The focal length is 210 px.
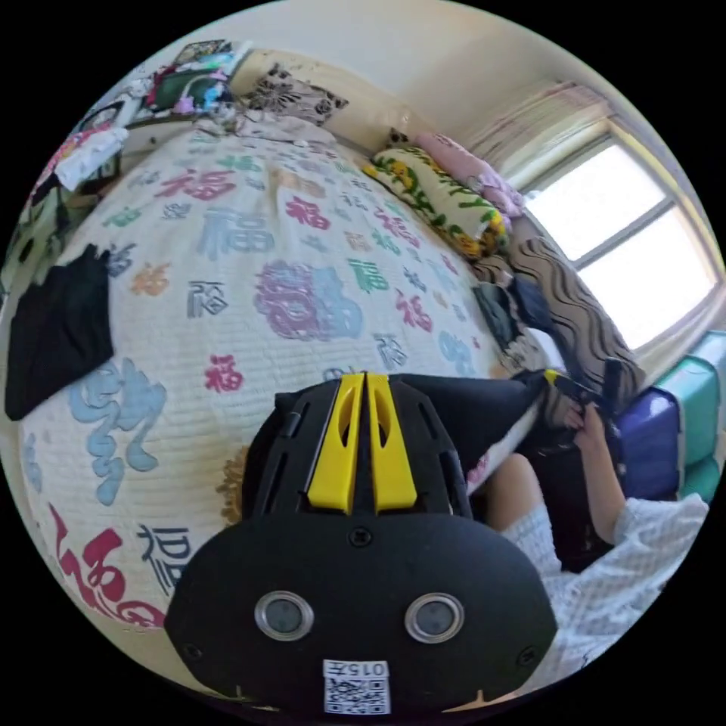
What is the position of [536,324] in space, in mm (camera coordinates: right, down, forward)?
(750, -204, 738)

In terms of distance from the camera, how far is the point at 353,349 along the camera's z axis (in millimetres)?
369

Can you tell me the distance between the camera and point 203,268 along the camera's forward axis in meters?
0.26

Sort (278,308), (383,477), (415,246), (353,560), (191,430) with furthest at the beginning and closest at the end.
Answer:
(415,246) → (278,308) → (191,430) → (383,477) → (353,560)

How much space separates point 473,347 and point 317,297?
1.729ft

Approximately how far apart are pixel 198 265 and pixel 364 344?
12.85 inches

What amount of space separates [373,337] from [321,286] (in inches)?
5.58

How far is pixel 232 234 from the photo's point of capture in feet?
1.02

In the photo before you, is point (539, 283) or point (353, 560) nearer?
point (353, 560)

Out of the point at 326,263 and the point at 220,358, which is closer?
the point at 220,358

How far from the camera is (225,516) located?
0.577 feet

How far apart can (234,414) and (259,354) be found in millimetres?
90

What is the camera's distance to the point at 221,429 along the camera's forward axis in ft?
0.71

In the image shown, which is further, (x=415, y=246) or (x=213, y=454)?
(x=415, y=246)

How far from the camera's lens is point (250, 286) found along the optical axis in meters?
0.30

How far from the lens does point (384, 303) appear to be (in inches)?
18.40

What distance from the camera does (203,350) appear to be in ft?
0.76

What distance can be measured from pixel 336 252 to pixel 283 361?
0.31 m

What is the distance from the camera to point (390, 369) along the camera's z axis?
1.297 ft

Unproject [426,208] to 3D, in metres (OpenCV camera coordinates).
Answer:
(0.364, -0.961, 1.005)

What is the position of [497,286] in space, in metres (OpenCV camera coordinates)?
(0.649, -0.419, 0.879)

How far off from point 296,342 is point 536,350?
81.1cm

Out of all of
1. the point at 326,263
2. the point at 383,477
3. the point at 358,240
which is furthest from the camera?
the point at 358,240
